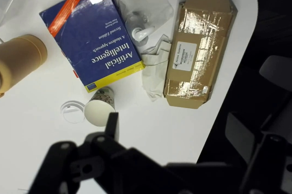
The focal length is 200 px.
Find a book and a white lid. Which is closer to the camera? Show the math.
Book: pixel (92, 43), depth ~ 52.8 cm
White lid: pixel (72, 113), depth ~ 66.0 cm
Depths: 52.8 < 66.0
Answer: book
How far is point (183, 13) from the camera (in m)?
0.50
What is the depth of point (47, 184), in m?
0.08
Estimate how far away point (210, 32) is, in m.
0.51
